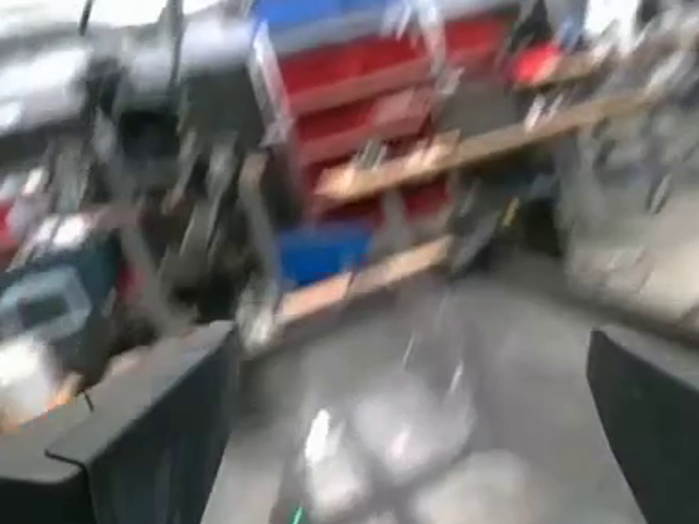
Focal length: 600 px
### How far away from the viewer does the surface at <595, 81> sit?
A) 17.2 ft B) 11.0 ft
B) 11.0 ft

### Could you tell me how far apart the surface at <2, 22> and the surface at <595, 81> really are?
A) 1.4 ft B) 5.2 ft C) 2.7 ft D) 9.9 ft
D) 9.9 ft

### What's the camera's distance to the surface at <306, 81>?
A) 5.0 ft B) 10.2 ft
B) 10.2 ft

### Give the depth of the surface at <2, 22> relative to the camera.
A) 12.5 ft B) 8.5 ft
B) 8.5 ft

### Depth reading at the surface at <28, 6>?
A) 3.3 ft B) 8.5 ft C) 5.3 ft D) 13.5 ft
B) 8.5 ft

